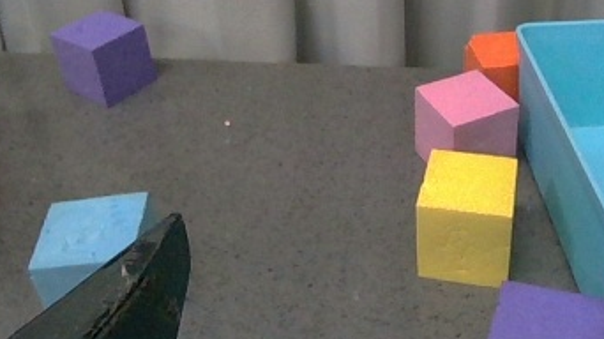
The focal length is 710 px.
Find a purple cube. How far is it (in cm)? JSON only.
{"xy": [105, 57], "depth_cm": 62.3}
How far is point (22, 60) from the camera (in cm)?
71.3
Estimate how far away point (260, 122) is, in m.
0.619
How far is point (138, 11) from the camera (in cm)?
71.9
